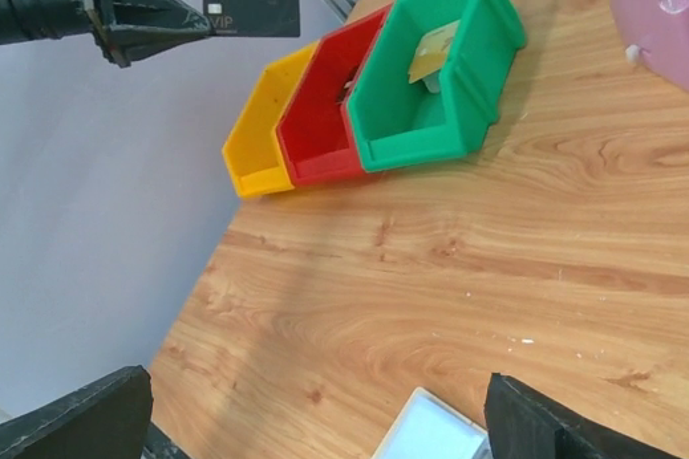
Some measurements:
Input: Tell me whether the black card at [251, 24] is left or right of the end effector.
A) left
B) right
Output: A
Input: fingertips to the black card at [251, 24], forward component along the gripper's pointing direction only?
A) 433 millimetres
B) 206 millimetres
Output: A
